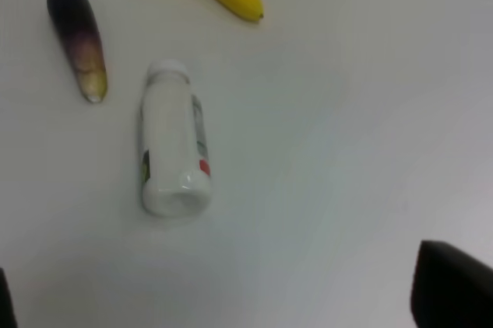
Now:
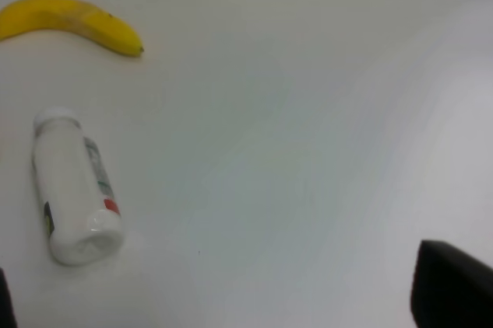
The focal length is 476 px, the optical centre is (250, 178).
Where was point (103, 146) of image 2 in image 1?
[207, 106]
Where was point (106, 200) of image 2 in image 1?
[201, 161]
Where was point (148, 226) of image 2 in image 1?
[234, 194]
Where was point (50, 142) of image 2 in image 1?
[160, 93]
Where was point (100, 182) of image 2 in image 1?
[198, 142]
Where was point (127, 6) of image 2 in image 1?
out of view
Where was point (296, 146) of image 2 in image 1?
[400, 145]
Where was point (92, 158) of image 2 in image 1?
[195, 116]
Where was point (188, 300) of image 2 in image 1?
[258, 276]
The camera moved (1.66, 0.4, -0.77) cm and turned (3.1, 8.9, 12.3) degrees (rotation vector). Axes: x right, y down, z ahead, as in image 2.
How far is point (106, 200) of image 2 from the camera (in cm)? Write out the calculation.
In image 1: (201, 161)
Lens distortion: small
Corrected for the turn = (201, 161) rotated by (-3.1, -8.9, -12.3) degrees = (125, 206)
Shift in x = 125 − 106 = 19 px
Pixels from centre = 125 − 250 = -125 px
Depth = (focal length × move right − pixels from centre × move ahead) / shift = (476 × 1.66 − (-125) × (-0.77)) / 19 = (790.16 − 96.25) / 19 = 693.91 / 19 = 36.5 cm
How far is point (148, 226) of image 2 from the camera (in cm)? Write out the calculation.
In image 1: (234, 194)
Lens distortion: small
Corrected for the turn = (234, 194) rotated by (-3.1, -8.9, -12.3) degrees = (166, 231)
Shift in x = 166 − 148 = 18 px
Pixels from centre = 166 − 250 = -84 px
Depth = (focal length × move right − pixels from centre × move ahead) / shift = (476 × 1.66 − (-84) × (-0.77)) / 18 = (790.16 − 64.68) / 18 = 725.48 / 18 = 40.3 cm
